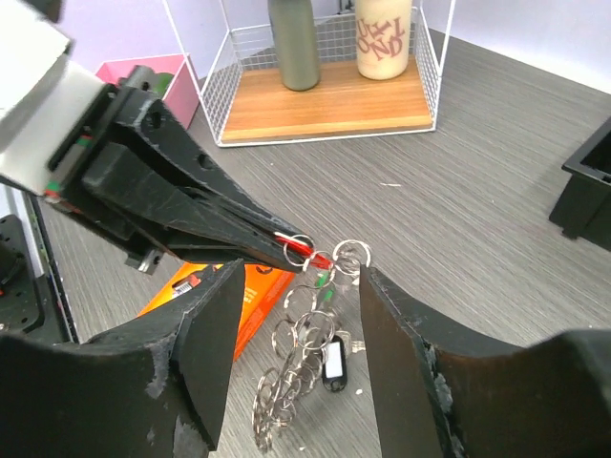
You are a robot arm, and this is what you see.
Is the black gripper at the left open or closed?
It is closed around a red item with metal rings attached.
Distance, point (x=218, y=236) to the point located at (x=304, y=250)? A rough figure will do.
0.05 metres
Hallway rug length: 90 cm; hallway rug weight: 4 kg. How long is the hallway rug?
The hallway rug is 90 cm long.
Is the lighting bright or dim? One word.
Bright
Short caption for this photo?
Robot gripper holding linked metal rings
